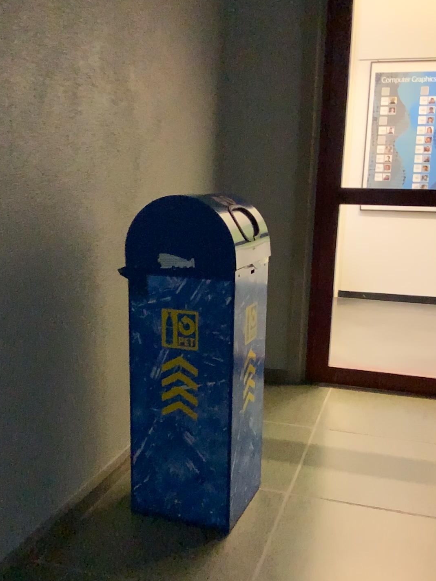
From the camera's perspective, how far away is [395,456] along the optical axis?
272 cm

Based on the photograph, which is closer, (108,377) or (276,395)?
(108,377)

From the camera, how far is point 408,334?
4622 mm

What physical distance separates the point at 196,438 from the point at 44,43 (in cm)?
126

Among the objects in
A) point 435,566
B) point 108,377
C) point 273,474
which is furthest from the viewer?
point 273,474

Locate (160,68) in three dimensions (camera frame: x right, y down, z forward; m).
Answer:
(-0.24, -0.90, 2.68)

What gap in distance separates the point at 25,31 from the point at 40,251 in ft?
1.97

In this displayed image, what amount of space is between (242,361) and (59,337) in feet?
2.02

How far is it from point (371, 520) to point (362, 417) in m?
0.99

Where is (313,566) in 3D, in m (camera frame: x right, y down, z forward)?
(0.29, 0.83, 1.93)

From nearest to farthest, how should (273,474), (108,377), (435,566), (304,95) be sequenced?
1. (435,566)
2. (108,377)
3. (273,474)
4. (304,95)

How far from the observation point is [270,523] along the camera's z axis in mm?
2168

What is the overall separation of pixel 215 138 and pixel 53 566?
240 centimetres

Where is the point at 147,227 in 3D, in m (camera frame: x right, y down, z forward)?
(-0.22, -0.20, 2.02)

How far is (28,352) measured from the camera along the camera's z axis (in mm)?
1896

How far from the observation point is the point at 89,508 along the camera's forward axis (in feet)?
7.26

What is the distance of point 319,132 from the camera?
11.4 feet

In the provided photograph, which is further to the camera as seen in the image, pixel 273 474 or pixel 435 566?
pixel 273 474

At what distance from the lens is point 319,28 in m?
3.37

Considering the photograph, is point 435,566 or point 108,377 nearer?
point 435,566

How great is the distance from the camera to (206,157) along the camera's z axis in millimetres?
3449

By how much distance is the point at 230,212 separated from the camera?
6.78 ft

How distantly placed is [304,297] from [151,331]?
5.54 feet
